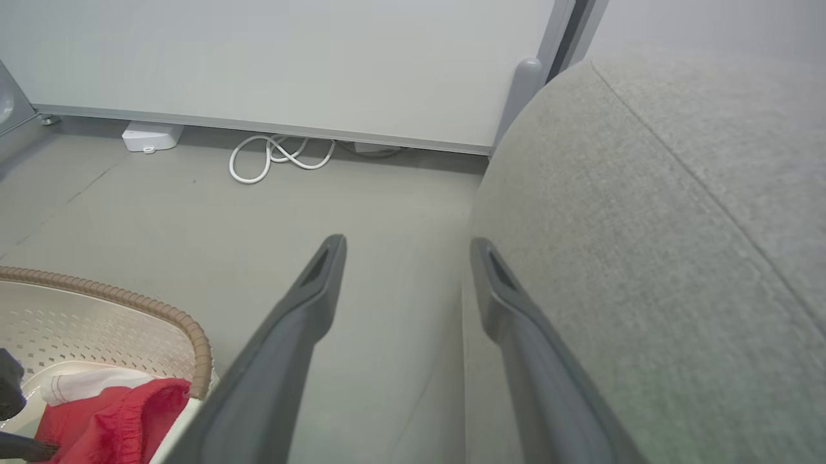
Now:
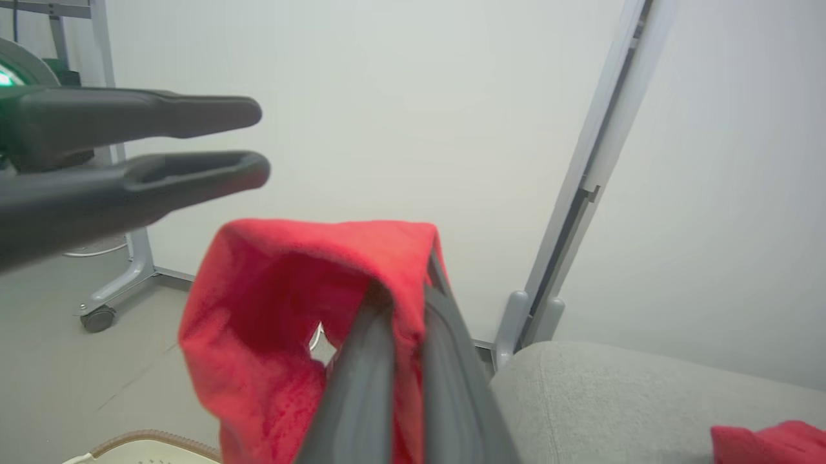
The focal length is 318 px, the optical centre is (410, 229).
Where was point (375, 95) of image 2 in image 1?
out of view
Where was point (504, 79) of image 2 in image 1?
out of view
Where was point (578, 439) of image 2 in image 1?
[719, 124]
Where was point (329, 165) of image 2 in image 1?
out of view
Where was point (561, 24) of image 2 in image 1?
out of view
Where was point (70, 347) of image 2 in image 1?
out of view
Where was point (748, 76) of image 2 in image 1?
out of view
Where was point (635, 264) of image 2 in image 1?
out of view
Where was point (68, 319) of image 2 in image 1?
out of view
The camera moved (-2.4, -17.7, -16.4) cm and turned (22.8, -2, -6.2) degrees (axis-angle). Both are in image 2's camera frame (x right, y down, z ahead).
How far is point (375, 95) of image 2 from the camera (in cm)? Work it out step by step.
In image 1: out of view, so can't triangulate
Estimated depth ≈ 59.3 cm
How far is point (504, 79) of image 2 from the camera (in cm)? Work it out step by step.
In image 1: out of view, so can't triangulate
Estimated depth ≈ 55.2 cm
